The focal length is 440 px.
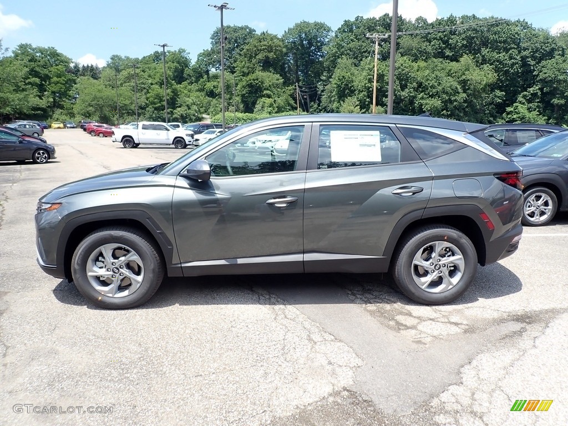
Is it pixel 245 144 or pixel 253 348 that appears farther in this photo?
pixel 245 144

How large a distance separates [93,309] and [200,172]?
1686 millimetres

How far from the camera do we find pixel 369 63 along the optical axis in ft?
196

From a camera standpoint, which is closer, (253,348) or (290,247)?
(253,348)

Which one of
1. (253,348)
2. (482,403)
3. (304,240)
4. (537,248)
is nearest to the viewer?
(482,403)

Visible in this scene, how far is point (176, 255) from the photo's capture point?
4051 millimetres

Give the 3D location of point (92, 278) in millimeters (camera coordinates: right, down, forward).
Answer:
(-1773, 603, 4098)

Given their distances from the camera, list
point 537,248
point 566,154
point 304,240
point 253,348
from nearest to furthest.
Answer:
point 253,348
point 304,240
point 537,248
point 566,154

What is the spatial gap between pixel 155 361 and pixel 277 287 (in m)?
1.72

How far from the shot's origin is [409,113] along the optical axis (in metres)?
62.1

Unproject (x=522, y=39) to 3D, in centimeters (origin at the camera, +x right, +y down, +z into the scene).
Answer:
(3574, -2600, 6644)

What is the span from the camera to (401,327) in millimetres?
3803

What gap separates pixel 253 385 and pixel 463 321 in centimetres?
204

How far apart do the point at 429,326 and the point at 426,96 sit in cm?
6159

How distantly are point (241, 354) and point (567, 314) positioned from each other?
2.99 metres

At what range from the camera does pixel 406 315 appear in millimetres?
4043

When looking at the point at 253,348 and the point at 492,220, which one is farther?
the point at 492,220

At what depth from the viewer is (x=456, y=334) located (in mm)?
3670

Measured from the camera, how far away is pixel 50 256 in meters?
4.08

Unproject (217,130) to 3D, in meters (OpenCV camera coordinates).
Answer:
(-5.63, -6.98, 37.28)

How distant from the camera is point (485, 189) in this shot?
13.6 ft

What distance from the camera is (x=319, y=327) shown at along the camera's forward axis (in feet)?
12.4

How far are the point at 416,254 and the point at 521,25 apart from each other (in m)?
82.9
